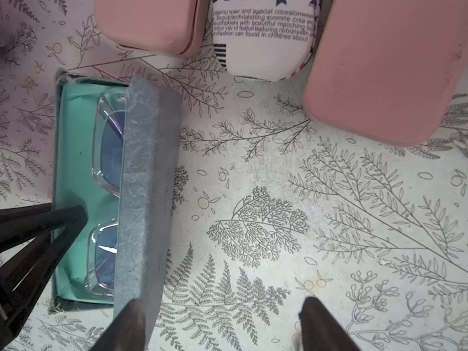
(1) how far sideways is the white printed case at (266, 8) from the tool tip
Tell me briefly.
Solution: 0.9 in right, roughly.
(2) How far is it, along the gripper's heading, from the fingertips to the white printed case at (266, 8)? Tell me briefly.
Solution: About 4.3 in along the axis.
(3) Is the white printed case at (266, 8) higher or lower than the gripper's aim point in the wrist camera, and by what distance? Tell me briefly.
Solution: Roughly 3.7 in up.
